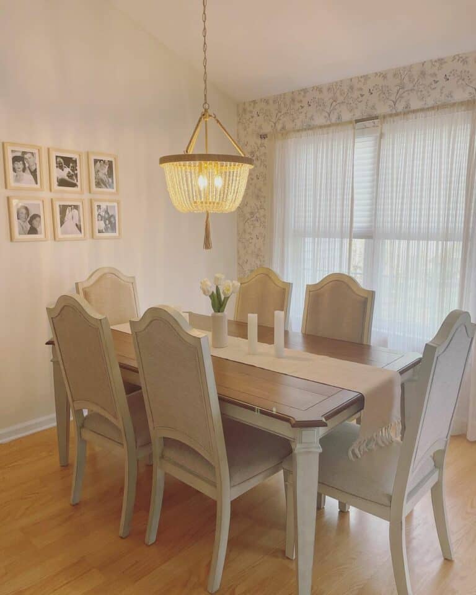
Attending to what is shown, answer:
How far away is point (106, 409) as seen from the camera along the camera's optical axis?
2.24 meters

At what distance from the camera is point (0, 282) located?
3.10 meters

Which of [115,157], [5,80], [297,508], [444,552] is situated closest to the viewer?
[297,508]

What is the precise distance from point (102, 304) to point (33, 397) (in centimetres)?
84

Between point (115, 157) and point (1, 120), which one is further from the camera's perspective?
point (115, 157)

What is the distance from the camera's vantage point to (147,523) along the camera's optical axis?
2250 mm

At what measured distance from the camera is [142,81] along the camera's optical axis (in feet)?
12.2

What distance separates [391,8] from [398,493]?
2636mm

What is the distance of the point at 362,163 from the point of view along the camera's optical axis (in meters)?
3.63

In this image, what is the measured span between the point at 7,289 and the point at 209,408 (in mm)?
2004

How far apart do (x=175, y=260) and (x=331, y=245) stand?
132 centimetres

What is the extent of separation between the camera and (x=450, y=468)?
9.25 feet

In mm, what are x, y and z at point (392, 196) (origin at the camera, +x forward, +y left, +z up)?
(3465, -1117, 732)

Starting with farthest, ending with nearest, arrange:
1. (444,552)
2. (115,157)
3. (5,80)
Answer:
(115,157), (5,80), (444,552)

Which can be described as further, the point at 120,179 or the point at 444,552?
the point at 120,179

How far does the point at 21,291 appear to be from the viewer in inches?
126

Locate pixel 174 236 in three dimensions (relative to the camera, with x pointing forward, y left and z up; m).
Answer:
(4.09, 0.54, 0.52)

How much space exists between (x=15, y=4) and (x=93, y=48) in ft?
1.79

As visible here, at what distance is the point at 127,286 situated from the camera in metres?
3.41

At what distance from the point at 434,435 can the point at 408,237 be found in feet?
6.30

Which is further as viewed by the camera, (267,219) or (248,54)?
(267,219)

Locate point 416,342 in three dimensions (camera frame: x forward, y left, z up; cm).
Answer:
(346, -129, -32)

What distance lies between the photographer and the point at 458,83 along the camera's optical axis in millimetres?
3090
